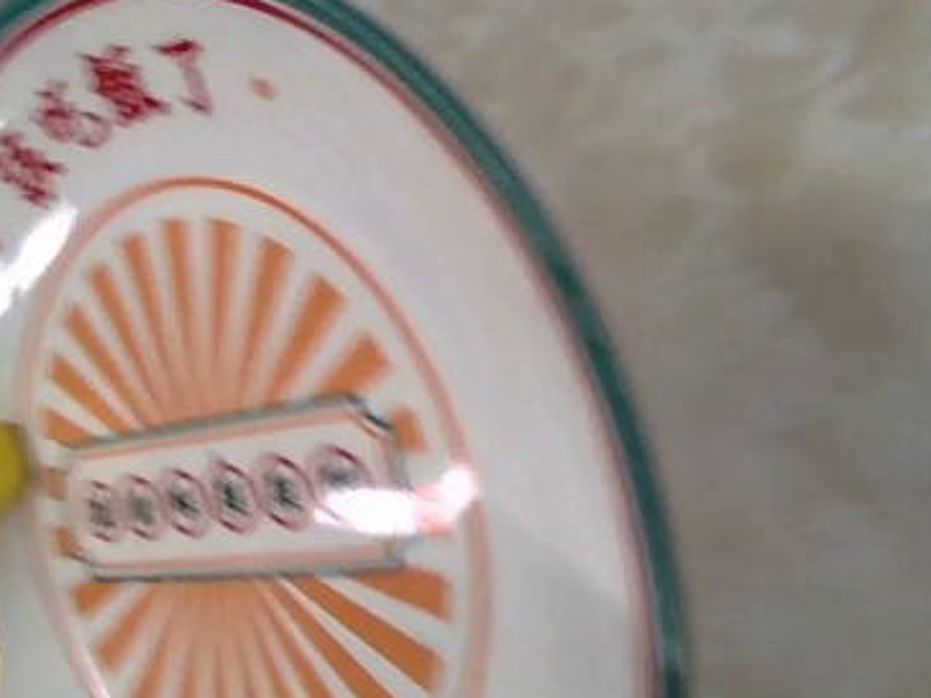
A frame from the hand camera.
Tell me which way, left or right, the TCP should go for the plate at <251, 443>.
left
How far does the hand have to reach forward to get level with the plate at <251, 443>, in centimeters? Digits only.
7.7
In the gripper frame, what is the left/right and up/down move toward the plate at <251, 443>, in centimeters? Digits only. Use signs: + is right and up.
-4.0, -3.7
